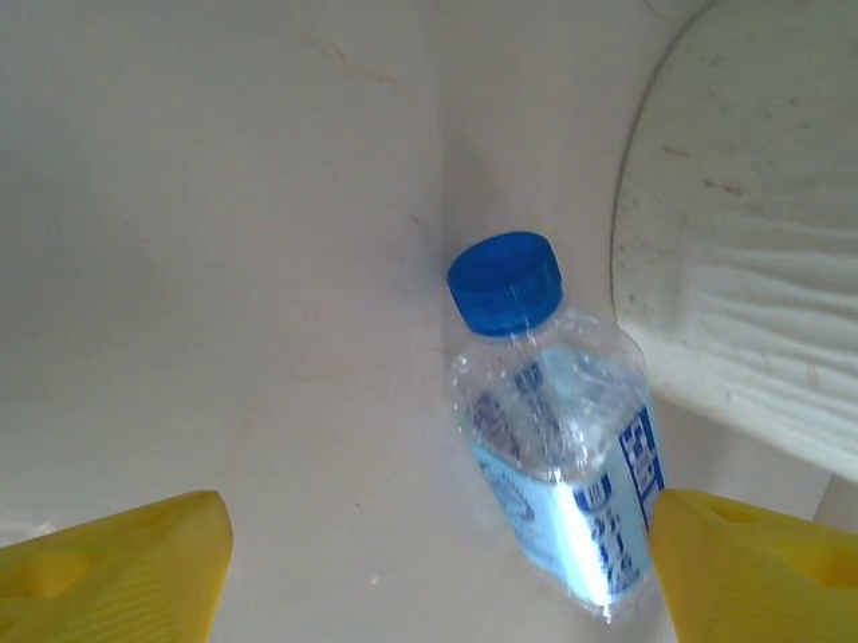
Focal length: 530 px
How far does the bottle sit from the gripper fingertips? (in metres)
Answer:
0.080
